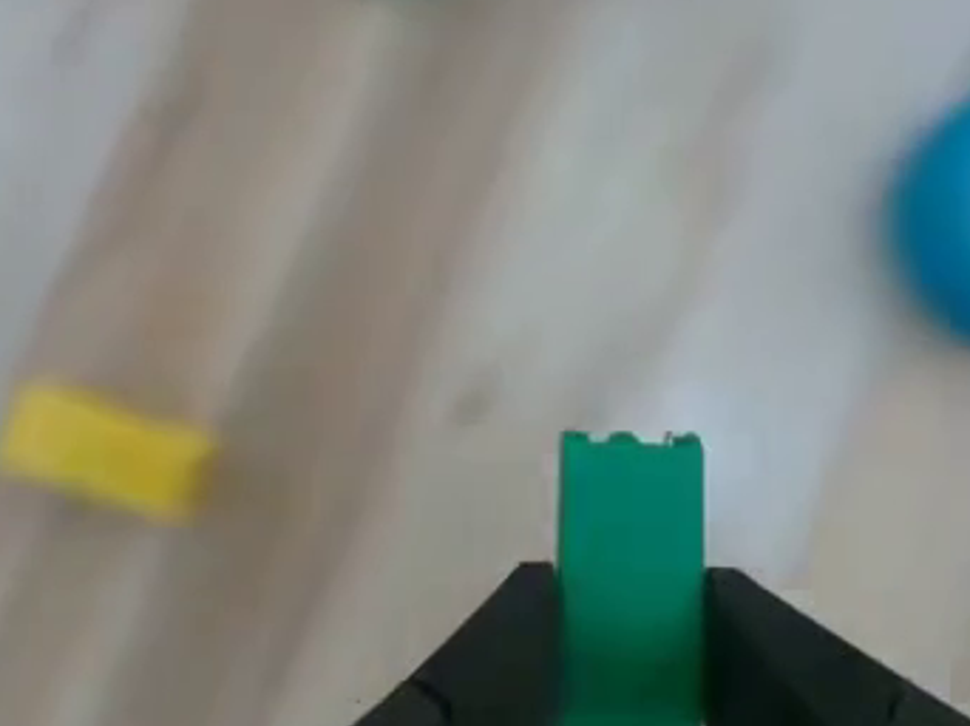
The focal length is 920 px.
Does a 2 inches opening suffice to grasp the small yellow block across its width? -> Yes
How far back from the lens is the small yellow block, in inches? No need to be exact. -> Around 7 inches
